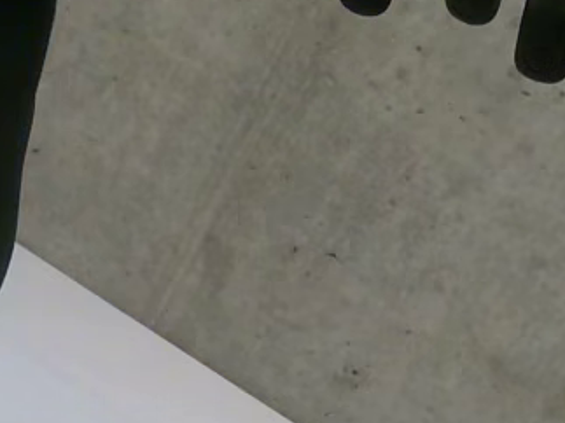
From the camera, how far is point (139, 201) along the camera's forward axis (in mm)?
744

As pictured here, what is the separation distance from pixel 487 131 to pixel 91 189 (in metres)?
0.417

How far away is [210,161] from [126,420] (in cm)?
28.3

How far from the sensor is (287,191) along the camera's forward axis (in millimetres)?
693

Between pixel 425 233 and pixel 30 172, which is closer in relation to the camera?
pixel 425 233

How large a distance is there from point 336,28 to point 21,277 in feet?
1.293

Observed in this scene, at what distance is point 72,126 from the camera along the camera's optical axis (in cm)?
76.8

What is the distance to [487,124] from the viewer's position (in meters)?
0.633

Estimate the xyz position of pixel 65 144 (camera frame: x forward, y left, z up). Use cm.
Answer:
(77.0, 23.2, 7.2)

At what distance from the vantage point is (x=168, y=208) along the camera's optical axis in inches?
28.87

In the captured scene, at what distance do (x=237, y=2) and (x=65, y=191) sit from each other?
274mm

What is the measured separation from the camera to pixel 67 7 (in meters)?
0.772

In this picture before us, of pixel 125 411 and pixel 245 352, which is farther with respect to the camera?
pixel 245 352

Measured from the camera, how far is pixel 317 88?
684mm

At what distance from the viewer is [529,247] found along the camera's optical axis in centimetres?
62.1

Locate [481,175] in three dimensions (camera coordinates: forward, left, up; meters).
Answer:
(0.634, -0.186, 0.034)

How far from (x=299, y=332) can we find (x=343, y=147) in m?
0.189

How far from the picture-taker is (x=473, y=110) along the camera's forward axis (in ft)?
2.090

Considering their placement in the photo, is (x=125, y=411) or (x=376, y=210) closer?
(x=125, y=411)

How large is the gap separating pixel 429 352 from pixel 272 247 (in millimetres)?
187

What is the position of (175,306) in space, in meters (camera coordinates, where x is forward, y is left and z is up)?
(0.731, 0.111, -0.100)
